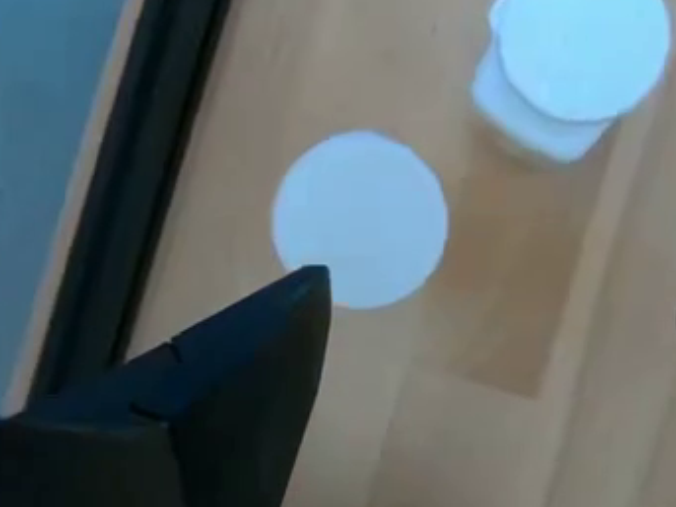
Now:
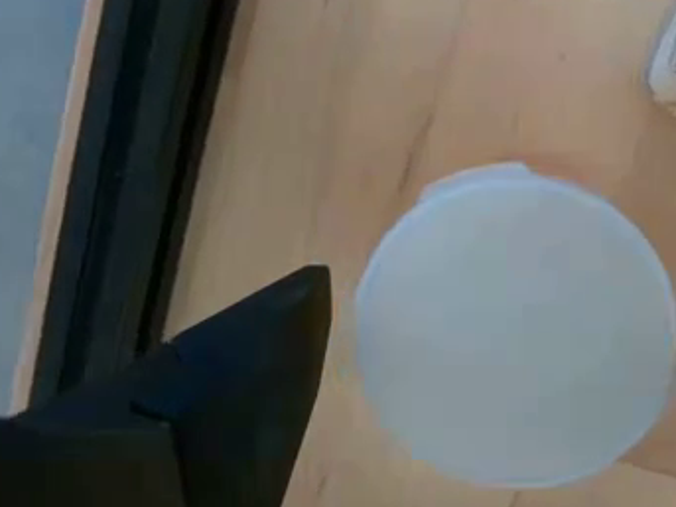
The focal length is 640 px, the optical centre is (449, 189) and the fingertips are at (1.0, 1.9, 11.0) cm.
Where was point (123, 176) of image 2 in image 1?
[122, 194]
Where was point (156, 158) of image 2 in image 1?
[146, 181]
